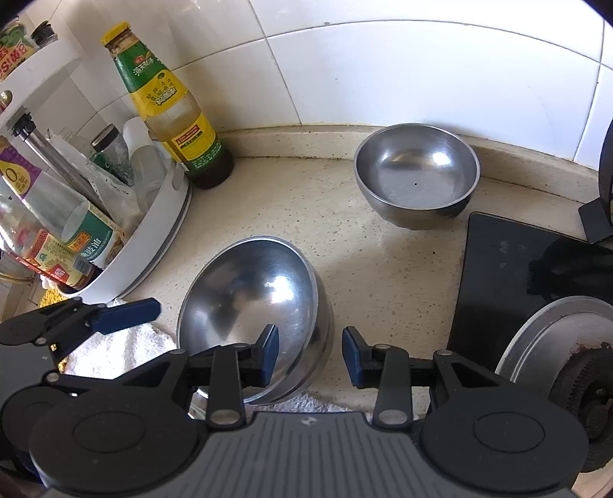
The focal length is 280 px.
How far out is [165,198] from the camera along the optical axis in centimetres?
32.8

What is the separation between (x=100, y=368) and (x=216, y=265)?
276mm

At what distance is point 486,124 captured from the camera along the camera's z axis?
0.726ft

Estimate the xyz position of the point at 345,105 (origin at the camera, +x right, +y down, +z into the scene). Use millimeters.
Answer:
(42, -174, 280)

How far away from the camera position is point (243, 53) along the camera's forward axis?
0.251 m

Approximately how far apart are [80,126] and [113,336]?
1.459 feet

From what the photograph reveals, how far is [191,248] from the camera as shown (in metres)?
0.340

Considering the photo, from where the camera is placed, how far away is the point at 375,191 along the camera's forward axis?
256mm

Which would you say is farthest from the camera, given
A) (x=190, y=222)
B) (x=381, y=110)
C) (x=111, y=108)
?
(x=111, y=108)

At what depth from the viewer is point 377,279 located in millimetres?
249

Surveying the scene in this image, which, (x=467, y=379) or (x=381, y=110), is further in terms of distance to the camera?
(x=381, y=110)

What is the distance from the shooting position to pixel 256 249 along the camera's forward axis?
16.8cm

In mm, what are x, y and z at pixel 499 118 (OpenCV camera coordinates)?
(188, -142, 206)

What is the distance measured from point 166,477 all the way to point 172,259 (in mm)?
344

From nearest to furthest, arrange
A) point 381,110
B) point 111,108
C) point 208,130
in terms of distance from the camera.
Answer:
point 381,110
point 208,130
point 111,108

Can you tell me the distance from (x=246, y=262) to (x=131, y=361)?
0.753ft

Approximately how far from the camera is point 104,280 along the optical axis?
0.963 ft

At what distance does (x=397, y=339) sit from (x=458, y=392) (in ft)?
0.528

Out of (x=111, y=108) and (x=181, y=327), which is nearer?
(x=181, y=327)

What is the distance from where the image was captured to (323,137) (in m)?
0.317

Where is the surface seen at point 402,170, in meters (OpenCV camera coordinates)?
(0.094, -0.093, 0.264)

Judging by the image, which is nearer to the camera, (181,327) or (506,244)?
(181,327)

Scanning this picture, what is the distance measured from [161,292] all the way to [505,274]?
37.2 centimetres
